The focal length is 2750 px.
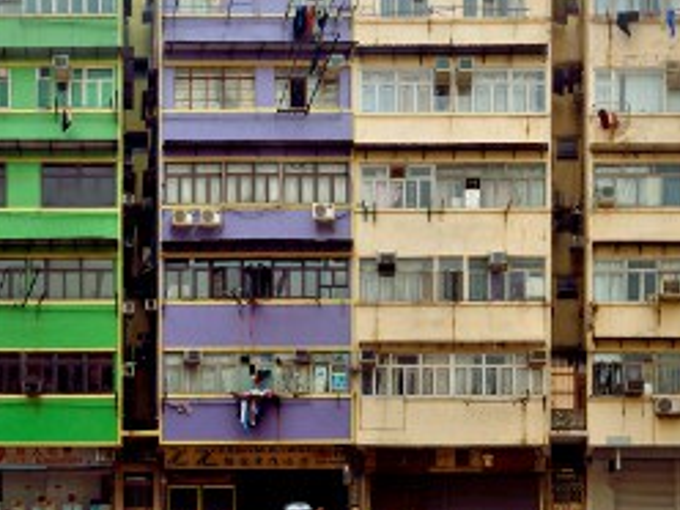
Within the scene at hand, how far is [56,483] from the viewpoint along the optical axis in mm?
78173

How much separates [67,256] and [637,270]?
1556 centimetres

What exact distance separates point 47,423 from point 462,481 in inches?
449

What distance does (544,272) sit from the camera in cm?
7486

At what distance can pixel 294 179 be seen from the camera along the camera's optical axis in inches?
2971

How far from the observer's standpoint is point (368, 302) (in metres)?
75.3

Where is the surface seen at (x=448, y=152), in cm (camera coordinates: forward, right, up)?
(7507, 296, 280)

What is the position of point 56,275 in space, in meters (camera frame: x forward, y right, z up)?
(76.52, -7.66, -0.54)

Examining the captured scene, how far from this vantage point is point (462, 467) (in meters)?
76.2

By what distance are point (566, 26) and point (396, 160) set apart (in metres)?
6.72

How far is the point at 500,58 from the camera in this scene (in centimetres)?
7501

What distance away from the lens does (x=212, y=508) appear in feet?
254

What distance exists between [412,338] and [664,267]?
714 centimetres

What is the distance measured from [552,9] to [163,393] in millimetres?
14980

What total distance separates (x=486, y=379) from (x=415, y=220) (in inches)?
187

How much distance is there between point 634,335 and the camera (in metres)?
74.9

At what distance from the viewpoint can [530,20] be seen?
246 ft

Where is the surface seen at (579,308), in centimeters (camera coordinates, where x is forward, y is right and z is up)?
(7677, 670, -151)
